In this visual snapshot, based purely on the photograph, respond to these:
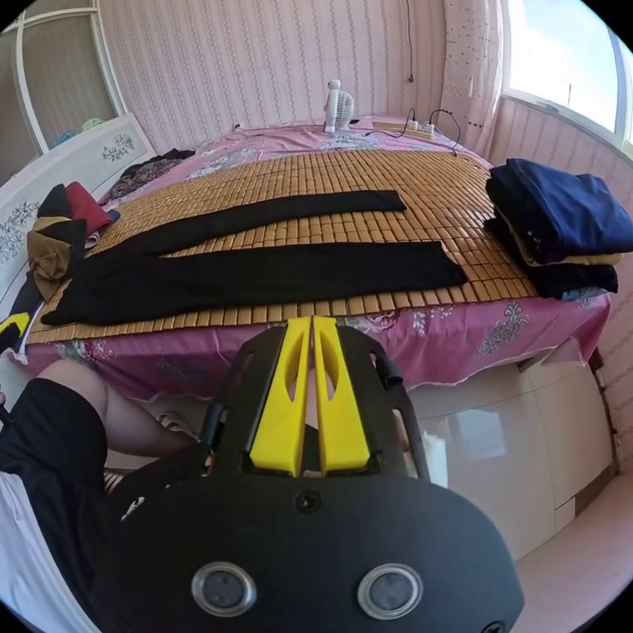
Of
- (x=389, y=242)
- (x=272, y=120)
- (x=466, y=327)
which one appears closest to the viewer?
(x=466, y=327)

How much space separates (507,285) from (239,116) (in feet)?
6.583

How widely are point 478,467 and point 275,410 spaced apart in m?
0.798

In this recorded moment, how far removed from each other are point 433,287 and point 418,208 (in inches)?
9.49

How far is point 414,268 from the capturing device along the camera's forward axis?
336 mm

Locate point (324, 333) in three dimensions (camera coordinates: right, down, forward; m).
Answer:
(0.004, 0.008, 0.104)

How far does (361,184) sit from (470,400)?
0.739 metres

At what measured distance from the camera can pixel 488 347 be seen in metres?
0.353

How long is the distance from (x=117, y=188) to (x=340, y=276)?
4.911 feet

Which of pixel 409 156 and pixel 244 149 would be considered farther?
pixel 244 149

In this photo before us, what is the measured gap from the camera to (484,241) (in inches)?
14.63

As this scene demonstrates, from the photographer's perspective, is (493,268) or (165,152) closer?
(493,268)

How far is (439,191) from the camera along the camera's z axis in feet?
1.656

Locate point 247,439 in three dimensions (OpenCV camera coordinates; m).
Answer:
(-0.020, 0.036, 0.061)

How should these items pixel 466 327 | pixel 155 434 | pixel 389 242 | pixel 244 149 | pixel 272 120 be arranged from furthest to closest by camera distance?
pixel 272 120, pixel 244 149, pixel 155 434, pixel 389 242, pixel 466 327

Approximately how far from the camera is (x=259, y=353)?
0.298ft

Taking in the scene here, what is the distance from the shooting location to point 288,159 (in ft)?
2.455

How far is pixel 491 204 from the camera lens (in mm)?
467

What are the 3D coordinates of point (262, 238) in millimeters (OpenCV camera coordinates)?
(-105, -150, 428)

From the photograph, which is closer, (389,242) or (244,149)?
(389,242)

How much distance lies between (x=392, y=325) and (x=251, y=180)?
63.6cm

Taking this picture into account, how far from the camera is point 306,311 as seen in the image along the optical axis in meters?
0.319

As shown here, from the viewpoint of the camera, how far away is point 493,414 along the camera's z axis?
0.603 metres
